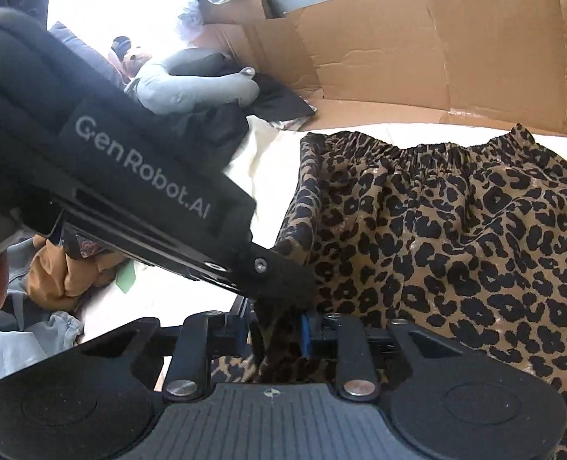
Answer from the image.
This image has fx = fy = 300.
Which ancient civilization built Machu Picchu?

The Inca

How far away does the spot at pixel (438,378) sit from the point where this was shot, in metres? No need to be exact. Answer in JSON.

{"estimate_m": 0.06}

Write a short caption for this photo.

Robot gripper holding leopard-print fabric

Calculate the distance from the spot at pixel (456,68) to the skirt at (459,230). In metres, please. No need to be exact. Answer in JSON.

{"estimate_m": 0.30}

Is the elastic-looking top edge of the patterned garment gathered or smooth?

Gathered

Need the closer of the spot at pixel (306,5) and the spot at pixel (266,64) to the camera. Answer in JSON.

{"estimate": "spot at pixel (306,5)"}

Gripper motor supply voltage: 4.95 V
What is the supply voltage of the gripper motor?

The gripper motor's supply voltage is 4.95 V.

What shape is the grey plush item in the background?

It is curved, with rounded, tube-like sides.

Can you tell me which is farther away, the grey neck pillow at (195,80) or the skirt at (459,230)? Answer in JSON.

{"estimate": "grey neck pillow"}

